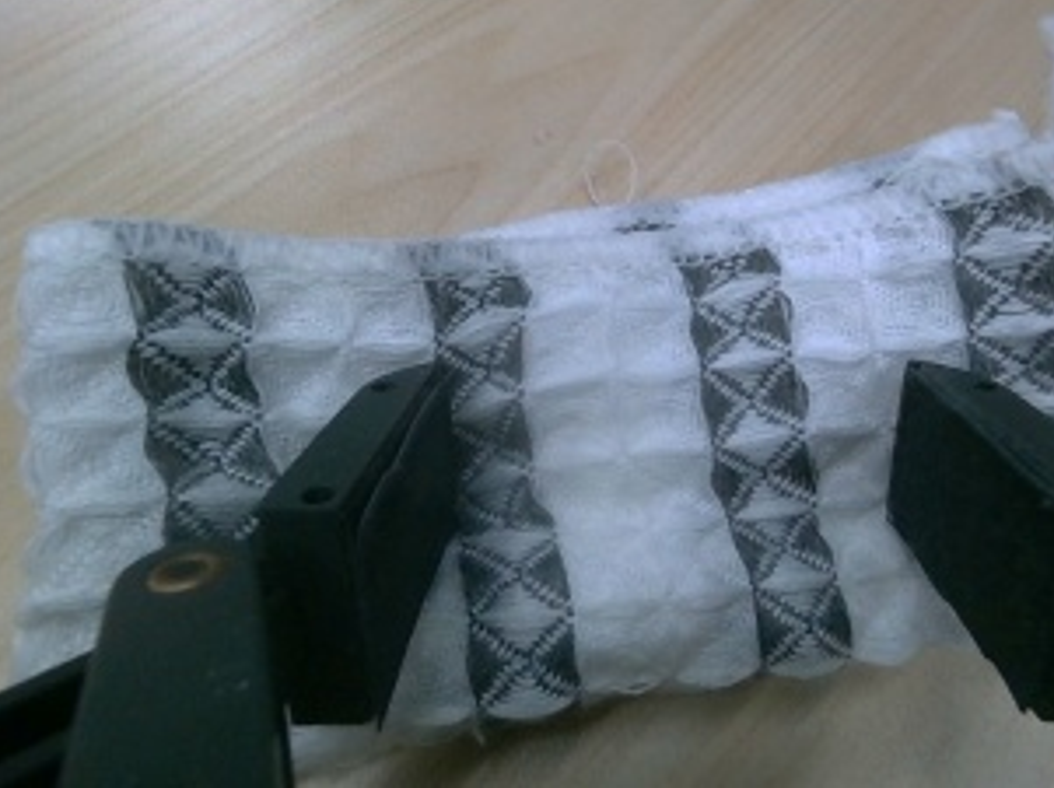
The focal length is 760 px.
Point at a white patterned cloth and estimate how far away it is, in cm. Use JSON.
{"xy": [677, 341], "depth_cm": 9.8}
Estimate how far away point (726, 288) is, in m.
0.101
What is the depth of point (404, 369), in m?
0.091
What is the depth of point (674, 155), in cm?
15.0
